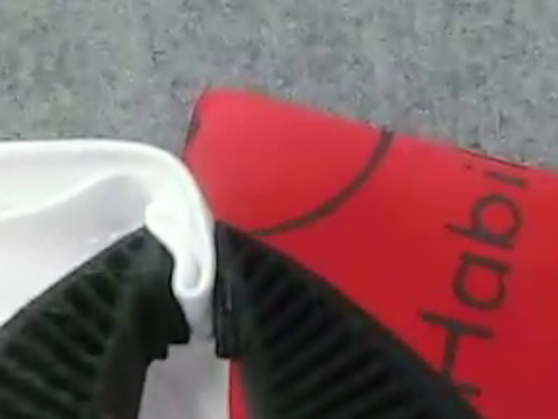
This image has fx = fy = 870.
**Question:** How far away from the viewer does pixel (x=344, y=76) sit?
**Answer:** around 23.5 centimeters

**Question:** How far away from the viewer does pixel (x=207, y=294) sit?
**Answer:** around 12.8 centimeters

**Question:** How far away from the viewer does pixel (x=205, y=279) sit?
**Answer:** around 12.9 centimeters

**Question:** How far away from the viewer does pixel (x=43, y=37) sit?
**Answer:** around 22.2 centimeters

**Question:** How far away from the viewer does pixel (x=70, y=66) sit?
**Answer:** around 22.1 centimeters

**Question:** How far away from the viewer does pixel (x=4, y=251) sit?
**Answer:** around 16.3 centimeters

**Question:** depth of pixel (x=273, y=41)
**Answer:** around 23.4 centimeters

